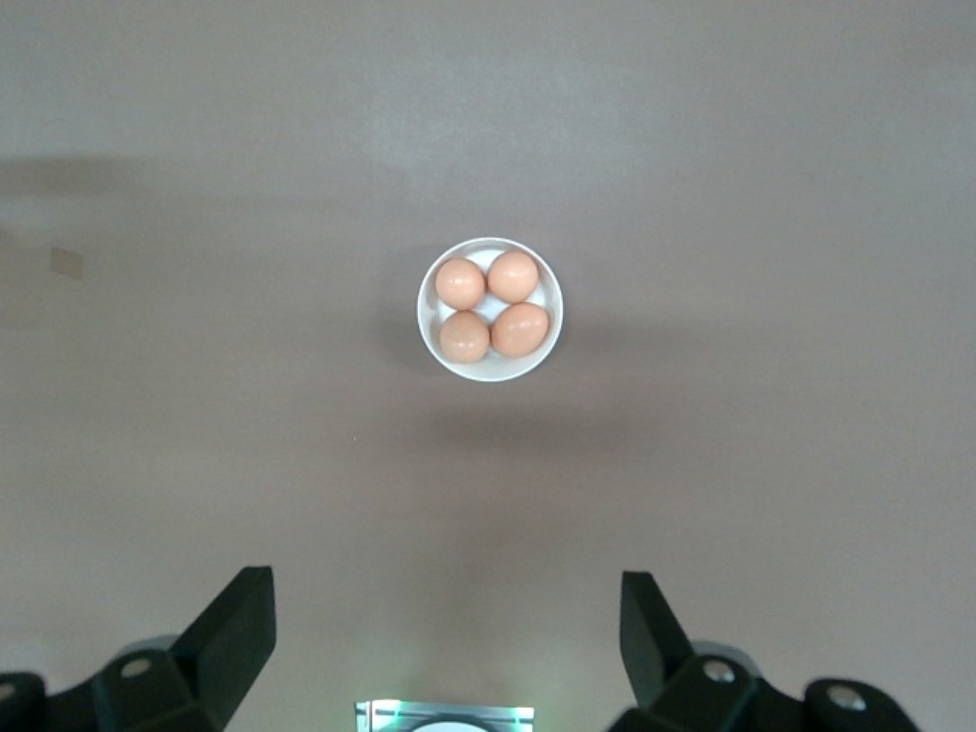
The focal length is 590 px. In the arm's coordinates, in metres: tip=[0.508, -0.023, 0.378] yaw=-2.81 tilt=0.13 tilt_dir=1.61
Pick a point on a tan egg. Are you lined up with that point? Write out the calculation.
Tan egg: at (520, 328)
Going straight down, the gripper lands at: (489, 343)
Offset right in the picture ≈ 0.025 m
Offset up in the picture ≈ 0.012 m
Picture right, in the arm's axes = (cos(yaw), sin(yaw)) = (cos(-2.81), sin(-2.81)) = (-0.946, -0.326)
Picture up, in the arm's axes = (-sin(yaw), cos(yaw)) = (0.326, -0.946)
Move = offset right × picture right + offset up × picture up = 0.025 × (-0.946, -0.326) + 0.012 × (0.326, -0.946) = (-0.020, -0.020) m
Goal = tip + move = (0.508, -0.023) + (-0.020, -0.020) = (0.488, -0.043) m
Distance to move = √((-0.020)² + (-0.020)²) = 0.028 m
Lined up (within 0.02 m)? 0.028 ≥ 0.02, so no
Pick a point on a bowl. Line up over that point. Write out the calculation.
Bowl: at (496, 366)
Going straight down, the gripper lands at: (489, 343)
Offset right in the picture ≈ 0.005 m
Offset up in the picture ≈ -0.022 m
Picture right, in the arm's axes = (cos(yaw), sin(yaw)) = (cos(-2.81), sin(-2.81)) = (-0.946, -0.326)
Picture up, in the arm's axes = (-sin(yaw), cos(yaw)) = (0.326, -0.946)
Move = offset right × picture right + offset up × picture up = 0.005 × (-0.946, -0.326) + (-0.022) × (0.326, -0.946) = (-0.012, 0.019) m
Goal = tip + move = (0.508, -0.023) + (-0.012, 0.019) = (0.496, -0.004) m
Distance to move = √((-0.012)² + 0.019²) = 0.022 m
Lined up before moving (within 0.02 m)? 0.022 ≥ 0.02, so no
